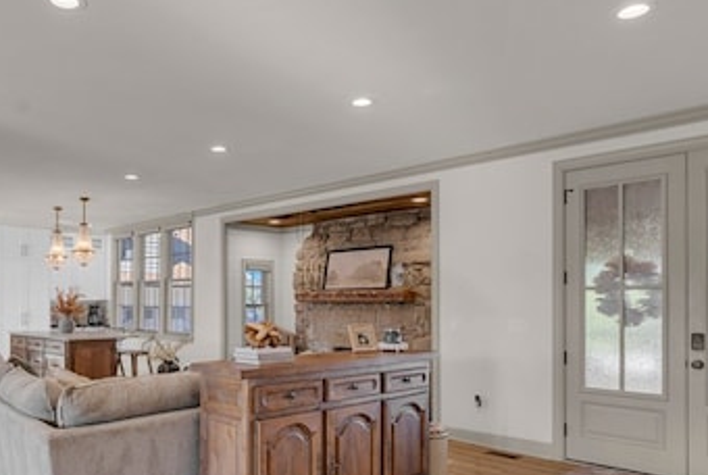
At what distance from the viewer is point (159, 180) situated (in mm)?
6549

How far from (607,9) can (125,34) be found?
225 cm

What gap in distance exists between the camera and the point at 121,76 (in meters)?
3.46

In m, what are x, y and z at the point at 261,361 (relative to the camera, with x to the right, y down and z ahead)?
(-0.49, 0.65, 3.09)

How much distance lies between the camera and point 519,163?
5533 mm

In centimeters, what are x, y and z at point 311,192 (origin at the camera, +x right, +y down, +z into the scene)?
(-54, -51, 712)

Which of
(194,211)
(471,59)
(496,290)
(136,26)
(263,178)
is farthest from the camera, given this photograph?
(194,211)

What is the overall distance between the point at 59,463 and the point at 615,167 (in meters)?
4.43

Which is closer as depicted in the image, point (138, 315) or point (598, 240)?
point (598, 240)

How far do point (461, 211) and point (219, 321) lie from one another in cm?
397

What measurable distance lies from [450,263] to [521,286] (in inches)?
27.6

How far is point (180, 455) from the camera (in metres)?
3.13

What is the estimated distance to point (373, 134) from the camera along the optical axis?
16.4 feet

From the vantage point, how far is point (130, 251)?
32.9ft

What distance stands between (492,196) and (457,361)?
1513mm

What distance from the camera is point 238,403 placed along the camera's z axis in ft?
9.39

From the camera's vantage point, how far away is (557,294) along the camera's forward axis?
521 centimetres

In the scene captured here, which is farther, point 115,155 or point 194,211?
point 194,211

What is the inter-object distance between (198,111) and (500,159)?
2724mm

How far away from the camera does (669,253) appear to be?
4822 mm

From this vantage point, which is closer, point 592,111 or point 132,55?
point 132,55

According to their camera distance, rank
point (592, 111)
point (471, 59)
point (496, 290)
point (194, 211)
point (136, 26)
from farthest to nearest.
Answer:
point (194, 211) > point (496, 290) > point (592, 111) > point (471, 59) > point (136, 26)

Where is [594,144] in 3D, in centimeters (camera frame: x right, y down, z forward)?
(179, -69, 518)
